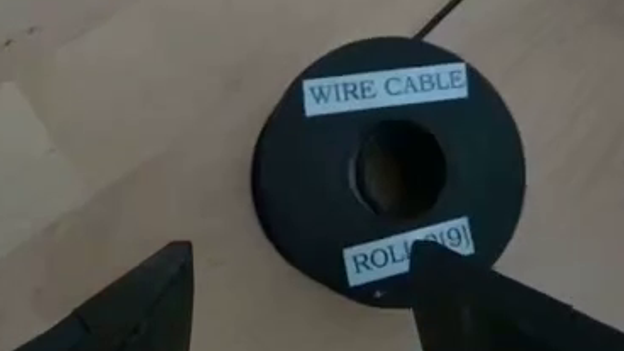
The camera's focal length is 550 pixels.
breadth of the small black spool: 65 millimetres.
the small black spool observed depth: 136 millimetres.
